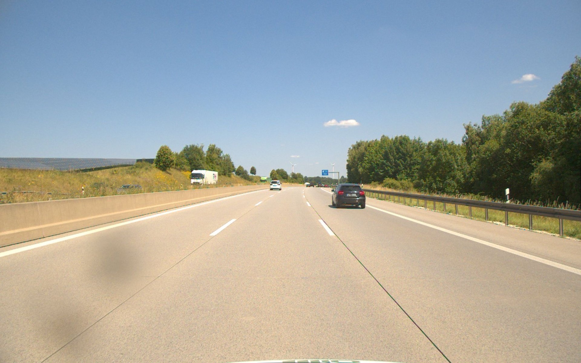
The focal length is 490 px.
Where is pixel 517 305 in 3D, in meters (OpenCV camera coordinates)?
(2.82, 1.54, 6.18)

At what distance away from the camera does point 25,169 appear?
6216 cm

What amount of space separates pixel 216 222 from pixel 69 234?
5.56 metres

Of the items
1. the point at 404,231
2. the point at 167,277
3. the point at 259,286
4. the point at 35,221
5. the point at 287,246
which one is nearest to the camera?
the point at 259,286

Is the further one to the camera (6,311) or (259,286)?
(259,286)

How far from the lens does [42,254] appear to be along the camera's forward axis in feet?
32.8

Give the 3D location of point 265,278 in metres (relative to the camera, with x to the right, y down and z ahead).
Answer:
(-0.47, 1.49, 7.66)

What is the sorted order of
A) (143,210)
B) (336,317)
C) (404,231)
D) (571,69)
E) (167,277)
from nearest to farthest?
1. (336,317)
2. (167,277)
3. (404,231)
4. (143,210)
5. (571,69)

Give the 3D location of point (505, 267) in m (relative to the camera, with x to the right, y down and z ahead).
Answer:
(3.88, 1.57, 9.01)

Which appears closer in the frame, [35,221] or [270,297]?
[270,297]

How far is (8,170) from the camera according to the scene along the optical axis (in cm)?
5896

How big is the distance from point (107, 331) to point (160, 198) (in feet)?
67.2

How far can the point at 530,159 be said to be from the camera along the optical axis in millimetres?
44534

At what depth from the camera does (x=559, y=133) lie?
135 feet

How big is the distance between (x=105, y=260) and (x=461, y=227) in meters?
12.4

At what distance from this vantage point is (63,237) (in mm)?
12978

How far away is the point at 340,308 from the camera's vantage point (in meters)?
5.95

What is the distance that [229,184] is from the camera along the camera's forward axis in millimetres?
54556

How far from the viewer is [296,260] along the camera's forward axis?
9548mm

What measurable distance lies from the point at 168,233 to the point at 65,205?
3.14 m

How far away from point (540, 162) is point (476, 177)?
36.8 feet

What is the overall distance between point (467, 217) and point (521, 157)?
87.8 ft

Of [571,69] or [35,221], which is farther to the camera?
[571,69]
